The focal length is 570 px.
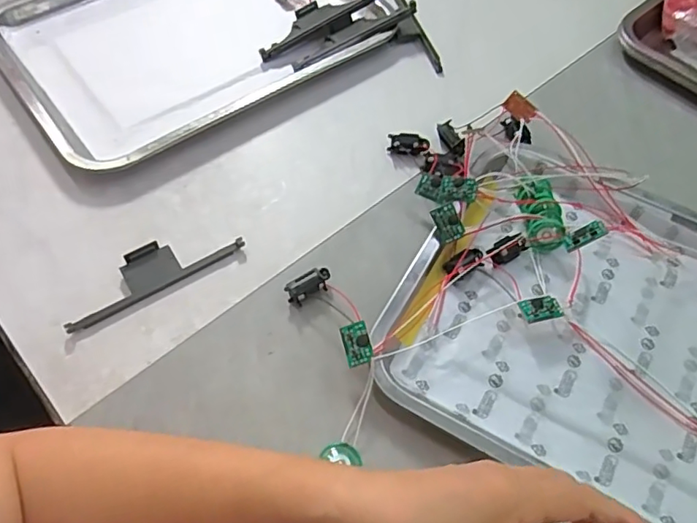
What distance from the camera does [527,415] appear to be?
38.4 centimetres

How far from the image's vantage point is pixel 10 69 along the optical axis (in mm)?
512

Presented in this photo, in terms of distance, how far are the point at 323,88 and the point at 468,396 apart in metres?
0.323

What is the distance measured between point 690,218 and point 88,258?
0.478 metres

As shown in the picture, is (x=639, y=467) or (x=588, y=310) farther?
(x=588, y=310)

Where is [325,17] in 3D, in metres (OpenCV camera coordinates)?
(-0.023, -0.247, 0.575)

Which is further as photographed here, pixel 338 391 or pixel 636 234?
pixel 636 234

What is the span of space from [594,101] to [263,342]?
0.402 m

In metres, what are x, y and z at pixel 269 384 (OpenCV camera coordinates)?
(-0.054, 0.084, 0.388)

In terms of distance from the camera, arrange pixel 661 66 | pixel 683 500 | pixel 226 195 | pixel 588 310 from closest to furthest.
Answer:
pixel 683 500, pixel 588 310, pixel 226 195, pixel 661 66

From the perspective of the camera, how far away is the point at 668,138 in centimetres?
53.5

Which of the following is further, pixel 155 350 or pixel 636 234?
pixel 636 234

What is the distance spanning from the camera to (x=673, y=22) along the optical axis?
0.586 m

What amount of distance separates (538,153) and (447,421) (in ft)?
0.845

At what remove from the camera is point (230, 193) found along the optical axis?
47.7 cm

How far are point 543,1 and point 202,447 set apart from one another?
0.564 meters

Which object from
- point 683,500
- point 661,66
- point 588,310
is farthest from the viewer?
point 661,66

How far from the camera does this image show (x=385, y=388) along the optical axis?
0.374 meters

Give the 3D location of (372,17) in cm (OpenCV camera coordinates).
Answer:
(2.5, -25.4, 58.9)

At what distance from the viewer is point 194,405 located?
1.255 ft

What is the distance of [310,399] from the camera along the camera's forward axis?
1.251 feet

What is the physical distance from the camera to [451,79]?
0.565 meters

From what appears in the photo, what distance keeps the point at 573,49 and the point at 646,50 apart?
0.241 feet
